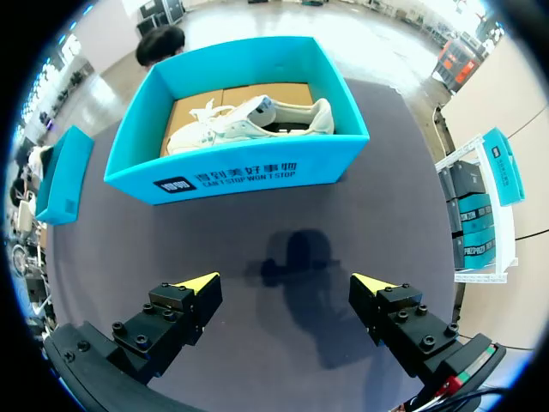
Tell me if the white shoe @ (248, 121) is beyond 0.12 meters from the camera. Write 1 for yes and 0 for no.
1
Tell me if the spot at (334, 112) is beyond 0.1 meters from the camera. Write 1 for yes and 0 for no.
1
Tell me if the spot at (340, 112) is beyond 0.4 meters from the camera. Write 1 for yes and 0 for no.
0
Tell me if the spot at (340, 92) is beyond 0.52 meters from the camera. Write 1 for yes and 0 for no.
0
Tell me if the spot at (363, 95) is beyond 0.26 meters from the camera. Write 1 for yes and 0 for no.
1
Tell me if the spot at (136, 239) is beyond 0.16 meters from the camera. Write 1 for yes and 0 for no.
1
